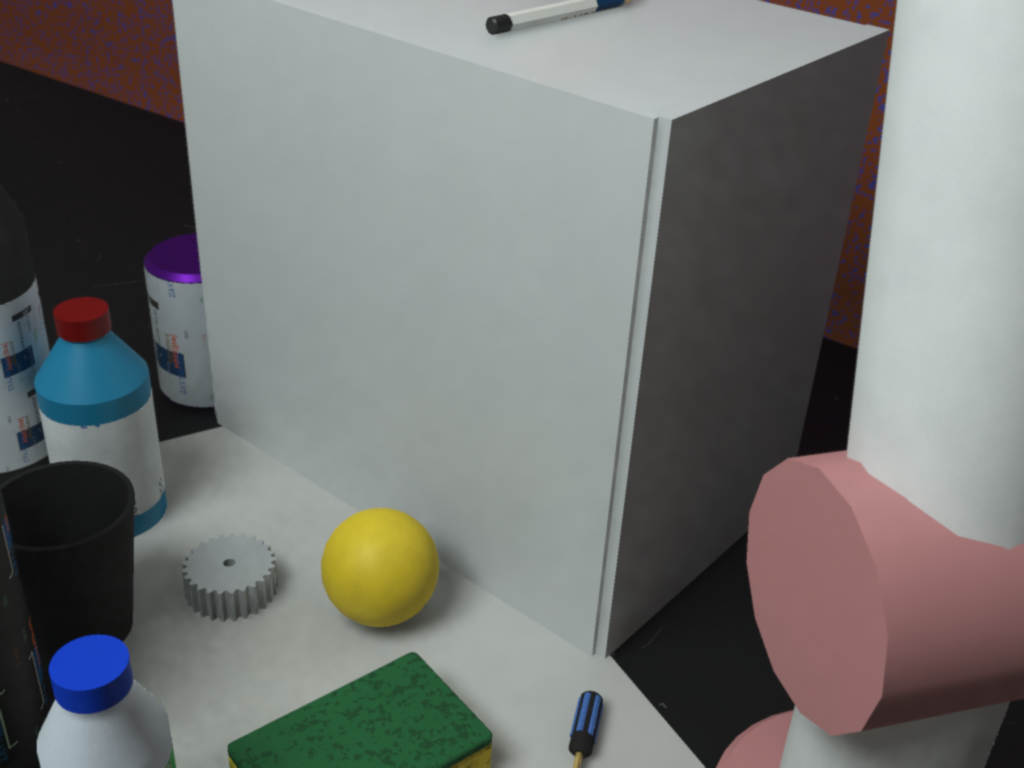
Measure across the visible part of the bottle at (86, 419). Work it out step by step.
True span ≈ 6.2 cm
Endpoints: (43, 426), (153, 410)
Span in pixels = √((153 - 43)² + (426 - 410)²) = 111 px
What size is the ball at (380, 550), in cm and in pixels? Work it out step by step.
True span ≈ 6.5 cm
Endpoints: (380, 508), (380, 626)
Span in pixels = 626 - 508 = 118 px
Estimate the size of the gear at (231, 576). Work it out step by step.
True span ≈ 5.2 cm
Endpoints: (184, 583), (276, 571)
Span in pixels = √((276 - 184)² + (583 - 571)²) = 93 px
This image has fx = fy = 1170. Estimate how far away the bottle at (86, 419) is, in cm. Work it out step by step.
Depth = focal length · true span / span in pixels = 1170 · 6.2 / 111 = 65.4 cm
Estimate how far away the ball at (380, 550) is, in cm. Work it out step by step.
Depth = focal length · true span / span in pixels = 1170 · 6.5 / 118 = 64.4 cm
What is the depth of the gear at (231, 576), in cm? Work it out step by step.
Depth = focal length · true span / span in pixels = 1170 · 5.2 / 93 = 65.4 cm
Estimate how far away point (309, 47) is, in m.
0.62
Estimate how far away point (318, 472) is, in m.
0.77
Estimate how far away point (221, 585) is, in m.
0.66
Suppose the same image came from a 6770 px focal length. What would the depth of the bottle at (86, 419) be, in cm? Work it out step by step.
Depth = focal length · true span / span in pixels = 6770 · 6.2 / 111 = 378.1 cm
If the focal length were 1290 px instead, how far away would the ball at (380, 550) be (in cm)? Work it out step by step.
Depth = focal length · true span / span in pixels = 1290 · 6.5 / 118 = 71.1 cm
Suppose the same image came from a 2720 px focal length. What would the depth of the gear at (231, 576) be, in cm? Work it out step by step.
Depth = focal length · true span / span in pixels = 2720 · 5.2 / 93 = 152.1 cm
